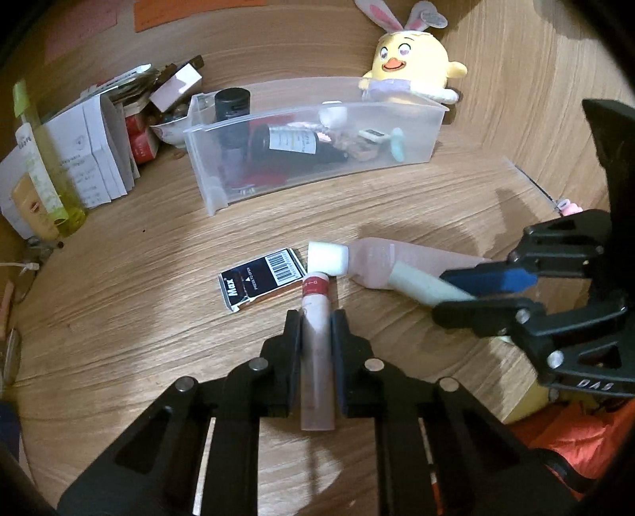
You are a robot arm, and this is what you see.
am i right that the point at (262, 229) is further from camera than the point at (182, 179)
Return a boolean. False
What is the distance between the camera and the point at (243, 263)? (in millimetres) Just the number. 160
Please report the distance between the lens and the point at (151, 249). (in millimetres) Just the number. 169
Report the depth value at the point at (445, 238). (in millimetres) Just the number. 178
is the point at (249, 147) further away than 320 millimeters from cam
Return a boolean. False
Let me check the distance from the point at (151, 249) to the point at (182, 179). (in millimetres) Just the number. 108
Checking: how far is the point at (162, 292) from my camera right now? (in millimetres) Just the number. 143
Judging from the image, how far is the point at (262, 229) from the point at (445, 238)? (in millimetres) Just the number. 145
